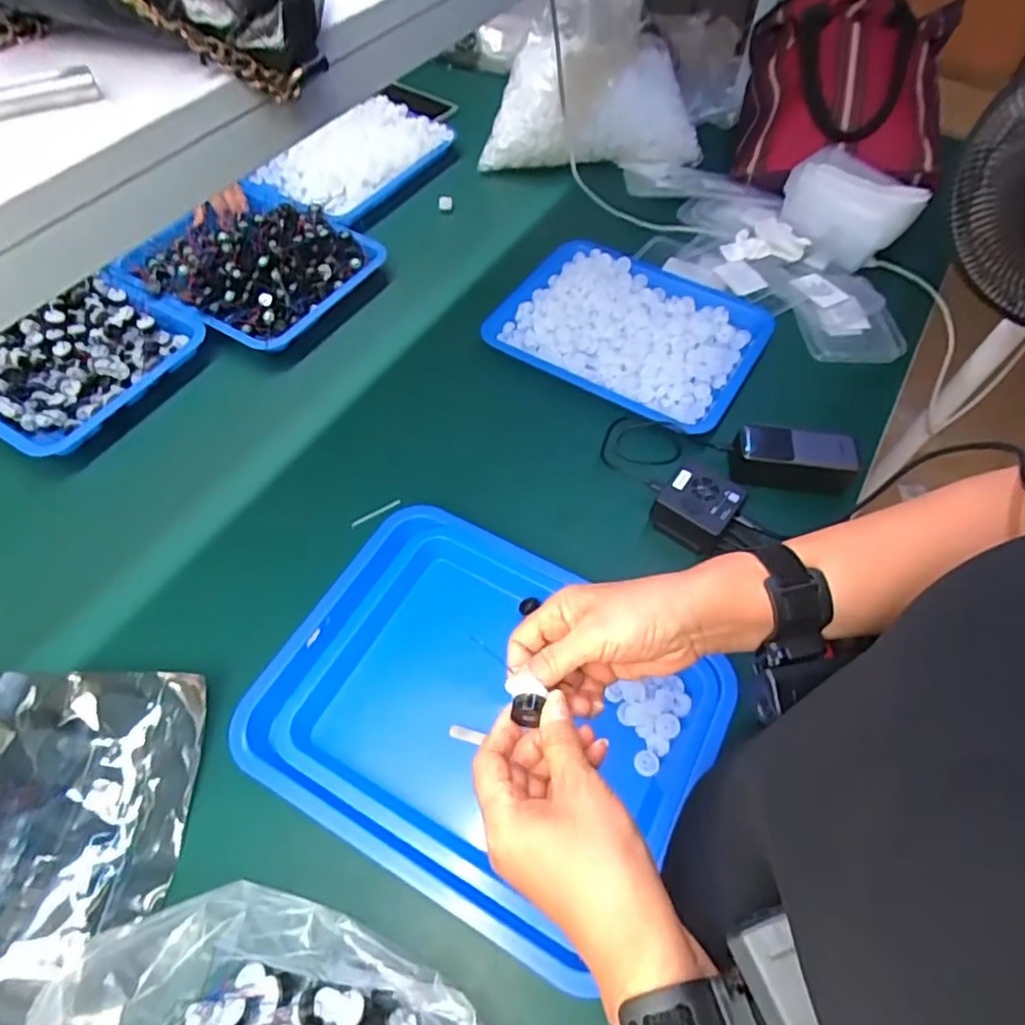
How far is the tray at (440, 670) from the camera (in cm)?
56.8
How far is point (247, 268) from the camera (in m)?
0.782
